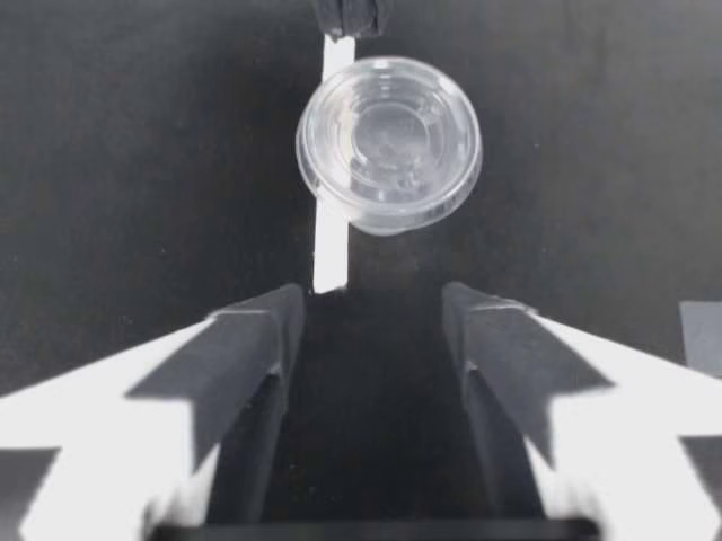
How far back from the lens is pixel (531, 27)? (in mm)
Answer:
224 millimetres
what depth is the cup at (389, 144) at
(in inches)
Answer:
7.1 inches
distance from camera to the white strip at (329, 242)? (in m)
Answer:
0.197 metres
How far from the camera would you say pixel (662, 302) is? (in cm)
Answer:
19.6 centimetres
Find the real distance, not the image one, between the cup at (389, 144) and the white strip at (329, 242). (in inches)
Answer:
1.3 inches
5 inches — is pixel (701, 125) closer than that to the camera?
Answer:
no
